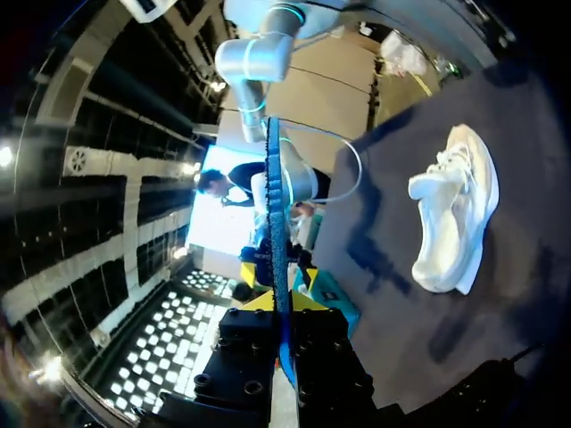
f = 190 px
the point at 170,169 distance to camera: 4.84 m.
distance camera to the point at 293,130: 2.06 m.
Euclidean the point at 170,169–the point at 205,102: 2.55 m.
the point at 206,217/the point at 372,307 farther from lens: The point at 206,217.
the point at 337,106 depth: 2.01 m.
